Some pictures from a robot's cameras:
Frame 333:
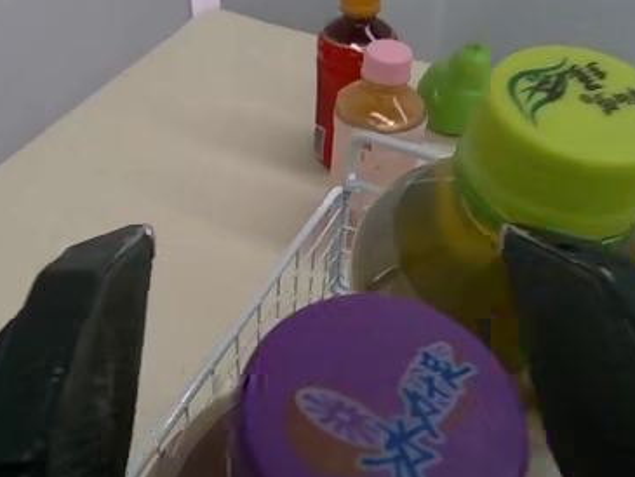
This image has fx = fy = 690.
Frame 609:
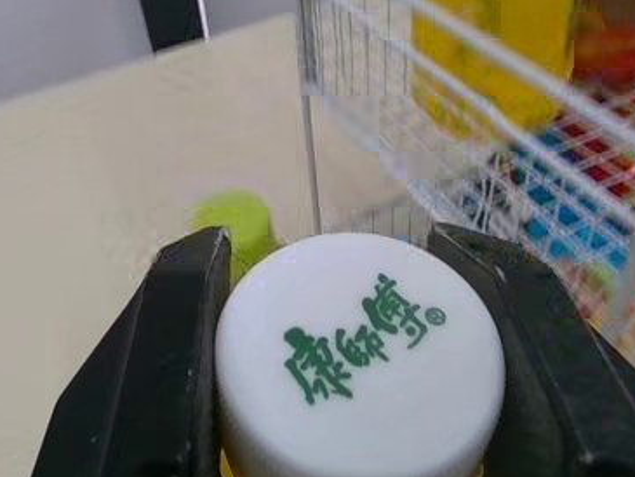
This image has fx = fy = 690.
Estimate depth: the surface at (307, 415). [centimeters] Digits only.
6.9
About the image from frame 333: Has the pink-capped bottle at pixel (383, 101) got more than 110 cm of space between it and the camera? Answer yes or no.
No.
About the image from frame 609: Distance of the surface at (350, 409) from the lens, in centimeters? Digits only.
7.0
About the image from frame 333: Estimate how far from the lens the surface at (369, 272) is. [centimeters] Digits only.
13.2
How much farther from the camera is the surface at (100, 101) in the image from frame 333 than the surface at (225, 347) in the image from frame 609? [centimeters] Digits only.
57.1
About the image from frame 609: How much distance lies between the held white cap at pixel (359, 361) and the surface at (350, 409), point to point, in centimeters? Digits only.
0.5
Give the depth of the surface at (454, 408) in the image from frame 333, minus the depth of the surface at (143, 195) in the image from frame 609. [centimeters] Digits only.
-43.8
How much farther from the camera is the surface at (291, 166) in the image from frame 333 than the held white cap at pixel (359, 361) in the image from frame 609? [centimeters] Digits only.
50.1
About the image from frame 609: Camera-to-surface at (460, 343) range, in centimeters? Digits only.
7.5
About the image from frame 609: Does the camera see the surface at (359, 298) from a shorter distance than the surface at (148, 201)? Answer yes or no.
Yes.
